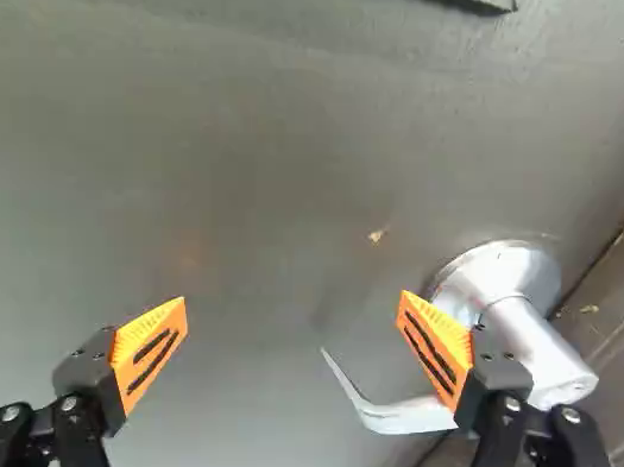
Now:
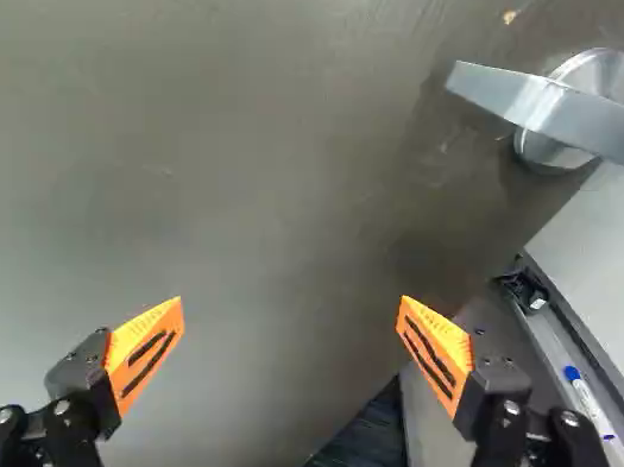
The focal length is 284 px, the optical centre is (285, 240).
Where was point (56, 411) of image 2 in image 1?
on the gripper
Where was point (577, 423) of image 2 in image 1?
on the gripper
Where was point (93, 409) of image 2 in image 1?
on the gripper
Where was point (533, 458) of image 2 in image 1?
on the gripper
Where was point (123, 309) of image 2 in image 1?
hidden
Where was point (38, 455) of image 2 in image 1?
on the gripper
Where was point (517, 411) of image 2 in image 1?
on the gripper
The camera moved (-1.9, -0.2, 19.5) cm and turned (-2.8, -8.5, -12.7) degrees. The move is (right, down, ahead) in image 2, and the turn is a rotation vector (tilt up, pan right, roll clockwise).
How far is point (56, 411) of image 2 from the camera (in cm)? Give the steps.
Same point in image 1: it moves with the camera, so can't triangulate
Depth by eye ~ 9.9 cm
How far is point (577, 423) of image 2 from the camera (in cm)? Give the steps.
Same point in image 1: it moves with the camera, so can't triangulate
Depth by eye ~ 9.6 cm
